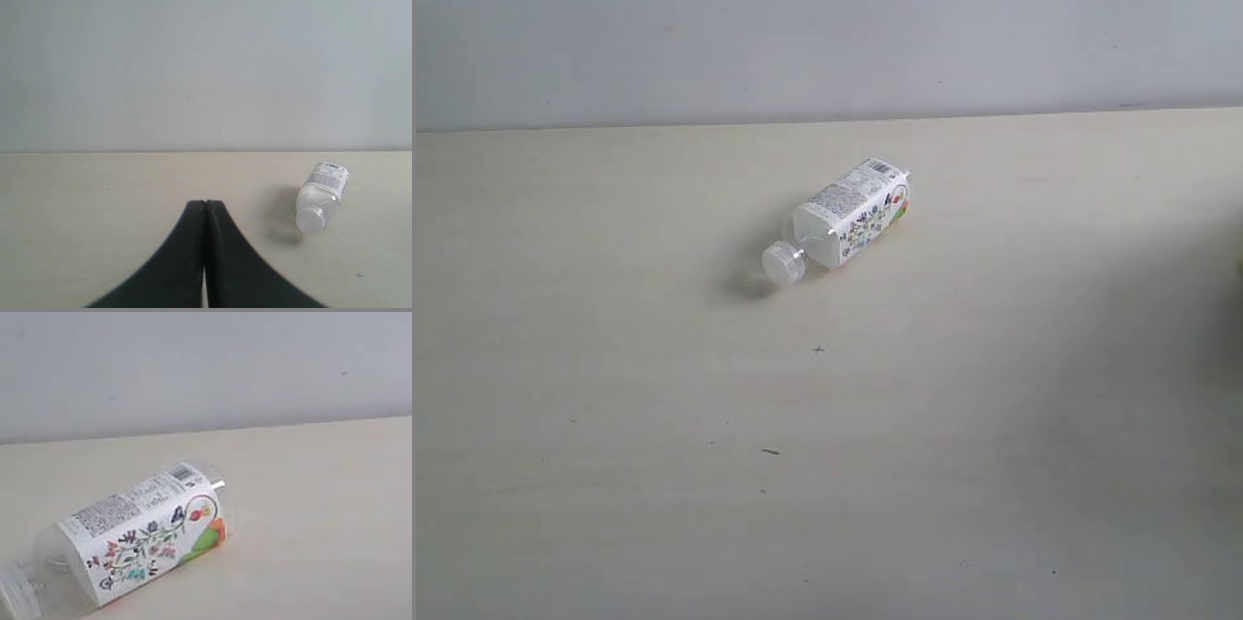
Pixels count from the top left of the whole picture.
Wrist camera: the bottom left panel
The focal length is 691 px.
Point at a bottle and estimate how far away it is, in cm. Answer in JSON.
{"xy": [125, 550], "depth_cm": 49.3}
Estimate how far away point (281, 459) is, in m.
0.645
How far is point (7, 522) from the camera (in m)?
0.657
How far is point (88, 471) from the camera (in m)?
0.711
